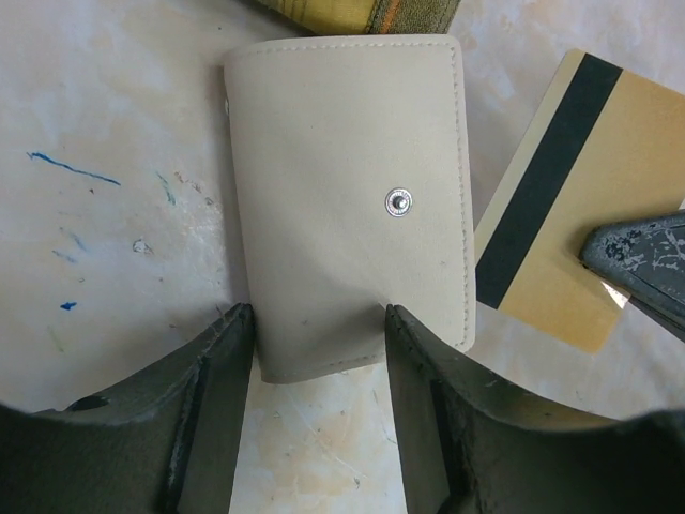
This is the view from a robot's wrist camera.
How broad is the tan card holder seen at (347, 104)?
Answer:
Around 8.0 centimeters
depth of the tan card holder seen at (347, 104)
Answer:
Around 14.7 centimeters
